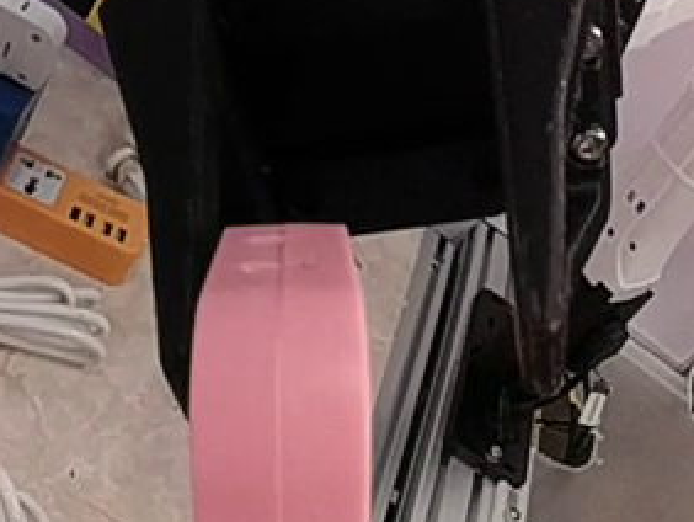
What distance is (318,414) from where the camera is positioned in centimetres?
7.7

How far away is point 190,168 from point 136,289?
1.388 ft

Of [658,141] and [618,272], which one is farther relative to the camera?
[618,272]

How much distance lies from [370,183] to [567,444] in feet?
1.846

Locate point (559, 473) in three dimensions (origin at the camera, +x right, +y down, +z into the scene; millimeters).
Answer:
(166, 166, 653)

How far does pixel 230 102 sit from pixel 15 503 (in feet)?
0.891

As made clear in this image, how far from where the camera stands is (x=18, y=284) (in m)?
0.445

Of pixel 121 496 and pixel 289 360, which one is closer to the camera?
pixel 289 360

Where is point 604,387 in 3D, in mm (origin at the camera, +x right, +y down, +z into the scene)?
(220, 110, 720)

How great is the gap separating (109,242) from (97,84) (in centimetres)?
20.4

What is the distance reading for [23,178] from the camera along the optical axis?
19.81 inches

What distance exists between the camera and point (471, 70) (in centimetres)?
15.9

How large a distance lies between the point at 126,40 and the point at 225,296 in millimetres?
76

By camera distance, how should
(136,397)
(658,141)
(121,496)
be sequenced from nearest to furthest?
(121,496) < (136,397) < (658,141)

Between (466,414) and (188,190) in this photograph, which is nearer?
(188,190)

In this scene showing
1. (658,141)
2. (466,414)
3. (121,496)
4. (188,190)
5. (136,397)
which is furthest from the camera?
(466,414)

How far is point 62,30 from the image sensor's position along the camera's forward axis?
1.422 feet

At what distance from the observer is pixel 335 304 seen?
0.268ft

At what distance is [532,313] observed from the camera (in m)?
0.128

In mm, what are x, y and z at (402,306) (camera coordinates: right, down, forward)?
(44, 36, 688)

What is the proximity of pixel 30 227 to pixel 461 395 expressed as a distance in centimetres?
33.5

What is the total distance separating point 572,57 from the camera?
0.125 metres

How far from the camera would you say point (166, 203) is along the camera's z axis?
132 mm
